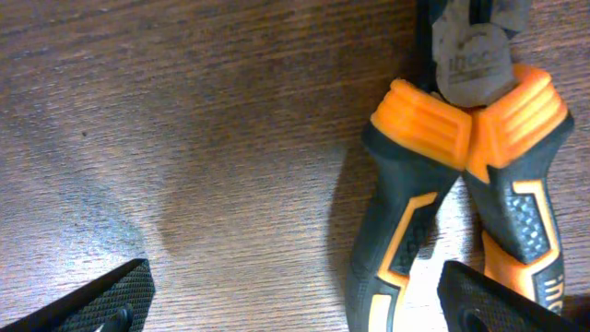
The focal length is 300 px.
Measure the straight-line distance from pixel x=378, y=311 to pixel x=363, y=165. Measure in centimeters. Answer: 4.2 centimeters
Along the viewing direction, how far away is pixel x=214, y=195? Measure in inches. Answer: 3.6 inches
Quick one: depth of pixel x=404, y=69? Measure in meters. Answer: 0.075 meters
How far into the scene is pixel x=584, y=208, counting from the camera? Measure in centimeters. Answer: 9.4 centimeters
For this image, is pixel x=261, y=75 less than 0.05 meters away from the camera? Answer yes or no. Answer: No
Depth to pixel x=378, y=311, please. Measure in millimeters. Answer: 85 millimeters
